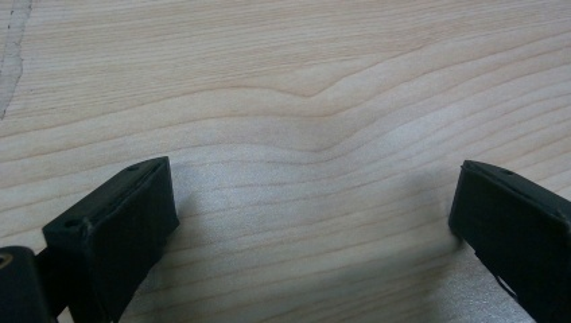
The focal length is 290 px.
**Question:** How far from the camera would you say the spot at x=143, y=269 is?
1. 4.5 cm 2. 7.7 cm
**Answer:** 2

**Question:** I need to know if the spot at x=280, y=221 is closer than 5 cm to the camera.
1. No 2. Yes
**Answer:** 1

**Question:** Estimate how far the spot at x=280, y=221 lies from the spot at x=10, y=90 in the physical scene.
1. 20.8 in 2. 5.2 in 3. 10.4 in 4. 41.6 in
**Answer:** 2

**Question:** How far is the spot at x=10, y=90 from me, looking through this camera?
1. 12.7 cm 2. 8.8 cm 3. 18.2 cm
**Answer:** 1

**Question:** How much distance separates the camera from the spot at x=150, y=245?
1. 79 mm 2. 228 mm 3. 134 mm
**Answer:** 1

